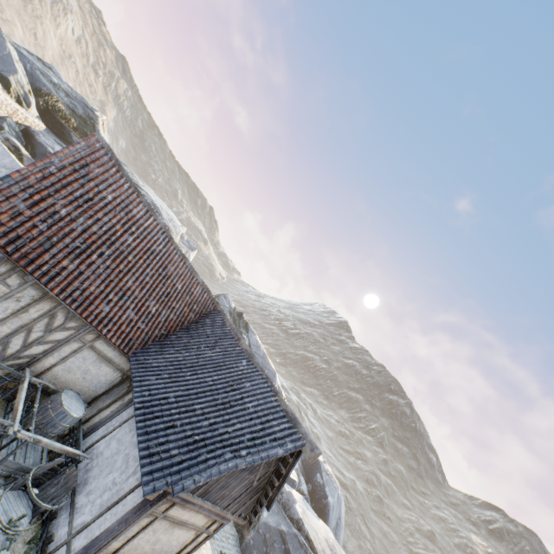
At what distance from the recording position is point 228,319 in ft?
39.1

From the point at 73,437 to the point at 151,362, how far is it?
273 cm

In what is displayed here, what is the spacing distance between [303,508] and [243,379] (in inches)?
693

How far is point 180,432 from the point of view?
6.68 metres

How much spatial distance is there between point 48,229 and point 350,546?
148 ft

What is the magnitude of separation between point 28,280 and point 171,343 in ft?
14.5

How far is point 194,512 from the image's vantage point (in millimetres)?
6875

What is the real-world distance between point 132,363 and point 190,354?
1.76 metres

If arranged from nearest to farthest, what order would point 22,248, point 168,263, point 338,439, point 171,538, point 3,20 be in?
point 22,248 < point 171,538 < point 168,263 < point 338,439 < point 3,20

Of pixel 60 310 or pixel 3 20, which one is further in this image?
pixel 3 20

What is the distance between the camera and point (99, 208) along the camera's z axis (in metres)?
8.22

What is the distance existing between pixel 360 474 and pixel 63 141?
227 ft

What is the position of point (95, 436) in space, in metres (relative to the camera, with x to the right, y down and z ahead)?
(-5.17, 4.55, 7.89)

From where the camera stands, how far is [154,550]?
6.73 metres

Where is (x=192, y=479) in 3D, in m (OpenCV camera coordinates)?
(-1.76, 4.20, 5.76)

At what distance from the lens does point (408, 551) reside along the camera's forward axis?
45.7m

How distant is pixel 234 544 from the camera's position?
45.5ft

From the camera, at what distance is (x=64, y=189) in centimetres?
734

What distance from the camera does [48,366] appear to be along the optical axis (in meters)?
7.72

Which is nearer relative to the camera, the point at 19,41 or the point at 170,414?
the point at 170,414

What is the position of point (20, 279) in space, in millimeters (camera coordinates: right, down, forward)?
(-6106, 51, 6590)

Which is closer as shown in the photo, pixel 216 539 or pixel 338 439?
pixel 216 539

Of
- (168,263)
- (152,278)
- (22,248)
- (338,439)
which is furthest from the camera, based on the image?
(338,439)
